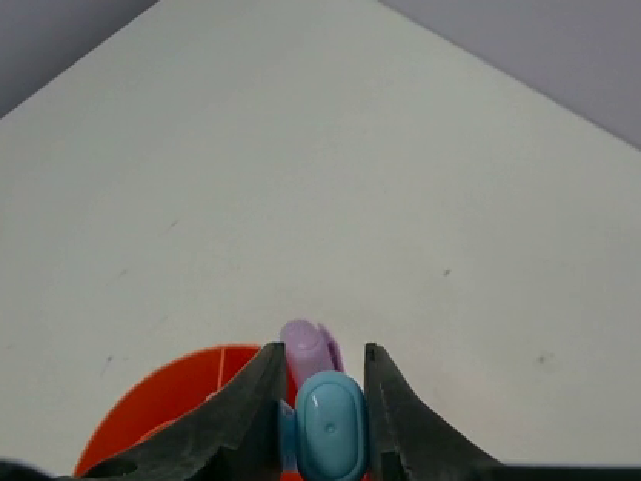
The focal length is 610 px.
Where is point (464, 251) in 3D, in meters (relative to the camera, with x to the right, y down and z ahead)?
(0.093, 0.007, 0.384)

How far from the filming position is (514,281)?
361 mm

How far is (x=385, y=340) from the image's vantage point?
1.207ft

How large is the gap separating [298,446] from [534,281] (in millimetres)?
274

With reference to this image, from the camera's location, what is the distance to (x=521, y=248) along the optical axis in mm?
372

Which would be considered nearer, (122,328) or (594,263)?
(594,263)

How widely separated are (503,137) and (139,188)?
0.302 metres

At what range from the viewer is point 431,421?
9.3 cm

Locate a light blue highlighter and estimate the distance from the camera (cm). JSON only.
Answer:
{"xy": [331, 432], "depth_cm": 11.6}

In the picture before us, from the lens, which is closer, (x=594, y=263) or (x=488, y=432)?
(x=488, y=432)

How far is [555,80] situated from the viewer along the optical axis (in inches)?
16.43

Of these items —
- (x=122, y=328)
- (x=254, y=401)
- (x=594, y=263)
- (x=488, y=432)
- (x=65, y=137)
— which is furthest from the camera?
(x=65, y=137)

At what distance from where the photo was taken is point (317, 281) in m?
0.409

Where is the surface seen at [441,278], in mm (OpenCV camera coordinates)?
(77, 25, 379)

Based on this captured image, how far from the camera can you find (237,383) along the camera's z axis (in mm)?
113

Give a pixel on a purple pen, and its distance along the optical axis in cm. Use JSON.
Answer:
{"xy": [303, 340], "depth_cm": 22.7}

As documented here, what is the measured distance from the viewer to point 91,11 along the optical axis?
708 millimetres

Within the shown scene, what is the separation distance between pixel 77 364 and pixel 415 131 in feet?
0.992

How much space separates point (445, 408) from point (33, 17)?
61.3 cm
